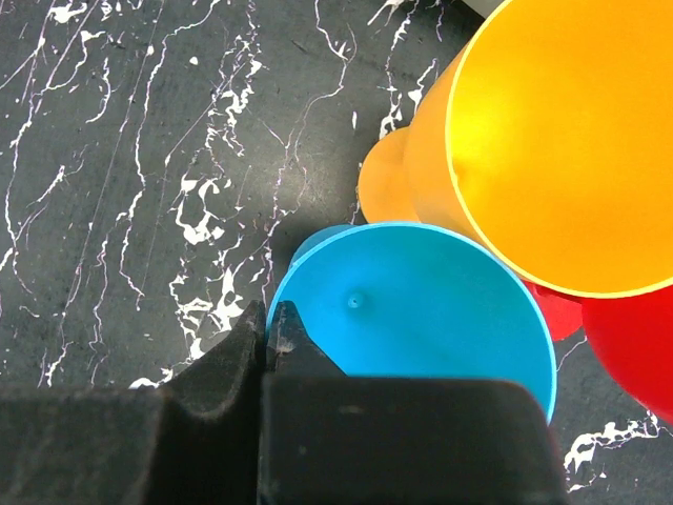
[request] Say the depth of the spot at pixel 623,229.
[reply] 15.1 cm
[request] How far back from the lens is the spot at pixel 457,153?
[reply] 21.7 cm
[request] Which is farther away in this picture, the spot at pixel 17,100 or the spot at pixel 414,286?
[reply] the spot at pixel 17,100
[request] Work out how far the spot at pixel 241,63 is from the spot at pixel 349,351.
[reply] 18.5 cm
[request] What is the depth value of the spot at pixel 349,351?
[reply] 19.0 cm
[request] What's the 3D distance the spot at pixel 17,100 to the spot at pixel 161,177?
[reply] 9.9 cm
